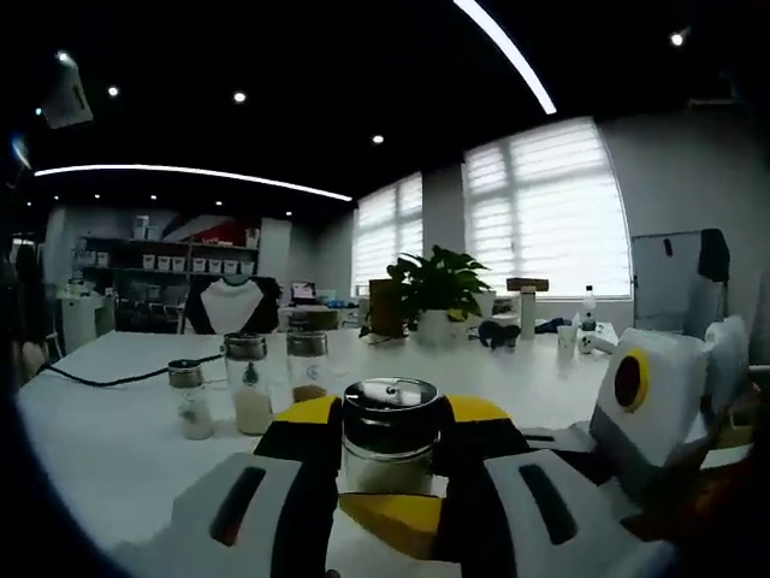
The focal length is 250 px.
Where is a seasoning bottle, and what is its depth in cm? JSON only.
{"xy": [244, 349], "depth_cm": 23.9}
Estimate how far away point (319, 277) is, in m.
5.408
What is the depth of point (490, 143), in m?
2.414
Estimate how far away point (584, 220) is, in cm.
169.2
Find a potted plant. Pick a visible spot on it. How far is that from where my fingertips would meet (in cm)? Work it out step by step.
Where the fingertips would meet: at (388, 383), depth ≈ 12.4 cm
Potted plant: at (439, 285), depth ≈ 90.1 cm
Ahead = object depth - fingertip depth = 90.1 - 12.4 = 77.7 cm
Right of the fingertips ≈ 17.1 cm
Down from the fingertips ≈ -5.2 cm
Distance = √(ahead² + right² + down²) = √(77.7² + 17.1² + (-5.2)²) = 79.7 cm
